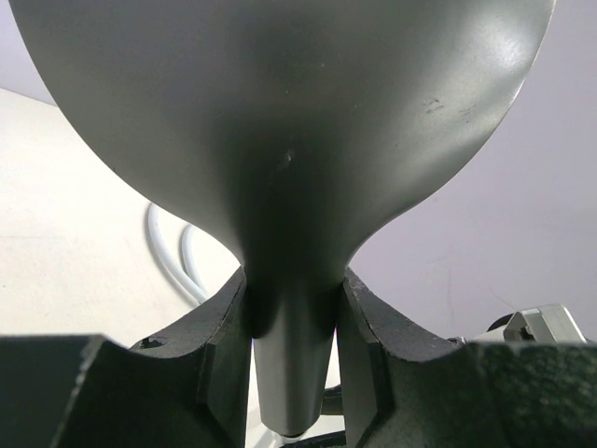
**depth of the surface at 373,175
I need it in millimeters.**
91 mm

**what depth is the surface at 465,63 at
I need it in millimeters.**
81 mm

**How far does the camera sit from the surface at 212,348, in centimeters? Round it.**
7 cm

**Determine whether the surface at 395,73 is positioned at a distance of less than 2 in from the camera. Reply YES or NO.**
NO

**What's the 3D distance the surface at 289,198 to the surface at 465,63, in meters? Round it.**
0.05 m

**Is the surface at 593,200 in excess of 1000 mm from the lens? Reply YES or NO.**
NO

